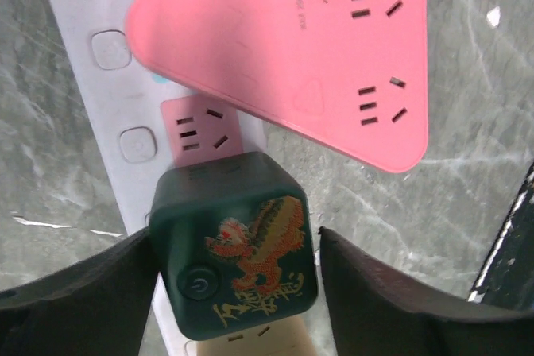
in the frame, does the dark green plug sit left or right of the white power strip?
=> right
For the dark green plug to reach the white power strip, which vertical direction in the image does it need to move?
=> up
